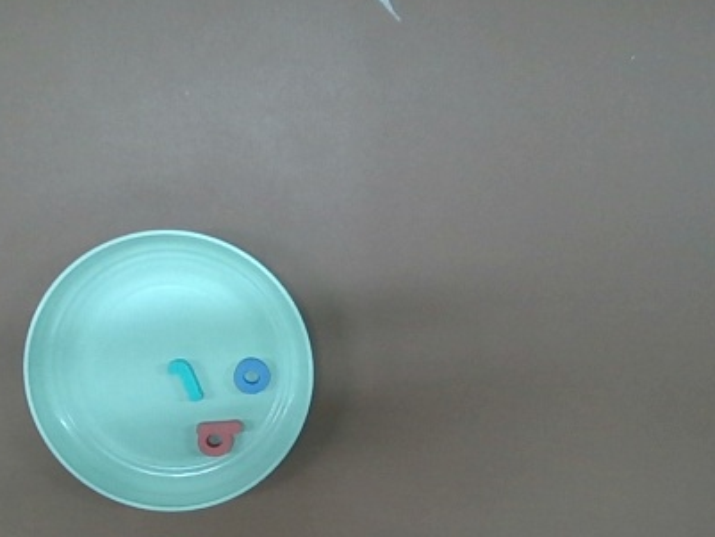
the green plate width:
19.9 cm
camera depth of the green plate:
49.2 cm
